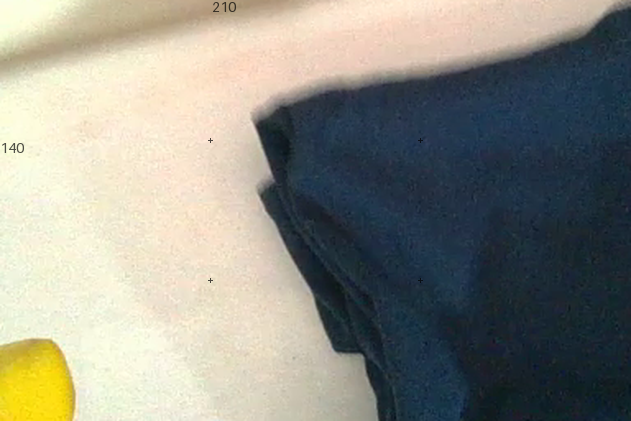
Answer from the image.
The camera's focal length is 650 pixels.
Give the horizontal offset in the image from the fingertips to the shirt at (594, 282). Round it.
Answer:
Probably 8 centimeters to the right.
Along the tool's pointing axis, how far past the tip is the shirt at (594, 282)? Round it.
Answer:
The shirt at (594, 282): 12 centimeters.
